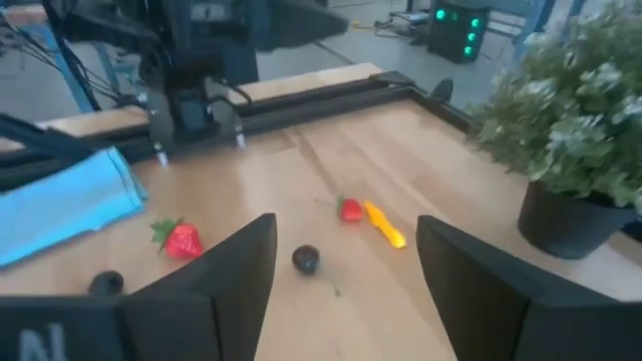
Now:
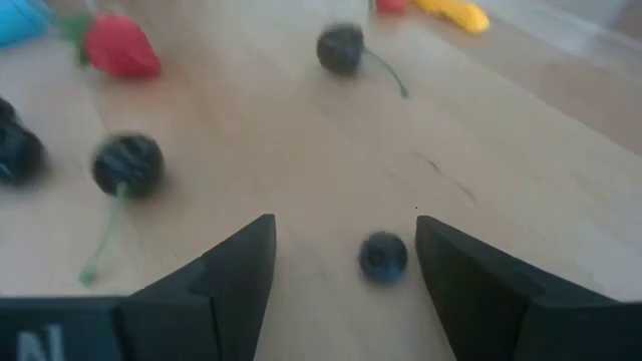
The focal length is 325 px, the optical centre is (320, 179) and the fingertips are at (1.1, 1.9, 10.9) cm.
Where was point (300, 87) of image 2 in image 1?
[279, 280]
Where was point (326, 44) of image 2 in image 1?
[297, 257]
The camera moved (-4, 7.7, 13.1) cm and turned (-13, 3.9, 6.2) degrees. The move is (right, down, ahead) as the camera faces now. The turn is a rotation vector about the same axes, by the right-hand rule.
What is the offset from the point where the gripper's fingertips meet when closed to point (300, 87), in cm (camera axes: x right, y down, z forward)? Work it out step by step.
Match in image 1: (279, 280)
Lens distortion: small
Without the rotation = (279, 280) rotated by (13, -3.9, -6.2) degrees = (265, 209)
Shift in y = 209 - 87 = 122 px
Pixels from centre = 209 - 179 = 30 px
Depth = (focal length · move down - pixels from centre · move ahead) / shift = (325 · 7.7 - 30 · 13.1) / 122 = (2502.5 - 393) / 122 = 2109.5 / 122 = 17.3 cm
Right of the camera = (x - centre x) · depth / focal length = (300 - 320) · 17.3 / 325 = -1.1 cm
Down from the camera = (y - centre y) · depth / focal length = (87 - 179) · 17.3 / 325 = -4.9 cm
Offset = (right, down, depth) - fingertips = (-1.1, -4.9, 17.3) - (1.1, 1.9, 10.9) = (-2.2, -6.8, 6.4) cm
Between the fingers? no
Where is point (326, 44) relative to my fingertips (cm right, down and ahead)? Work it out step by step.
Match in image 1: (297, 257)
Lens distortion: small
Without the rotation = (297, 257) rotated by (13, -3.9, -6.2) degrees = (280, 185)
Shift in y = 185 - 44 = 141 px
Pixels from centre = 185 - 179 = 6 px
Depth = (focal length · move down - pixels from centre · move ahead) / shift = (325 · 7.7 - 6 · 13.1) / 141 = (2502.5 - 78.6) / 141 = 2423.9 / 141 = 17.2 cm
Right of the camera = (x - centre x) · depth / focal length = (326 - 320) · 17.2 / 325 = 0.3 cm
Down from the camera = (y - centre y) · depth / focal length = (44 - 179) · 17.2 / 325 = -7.1 cm
Offset = (right, down, depth) - fingertips = (0.3, -7.1, 17.2) - (1.1, 1.9, 10.9) = (-0.8, -9.0, 6.3) cm
Between the fingers? no
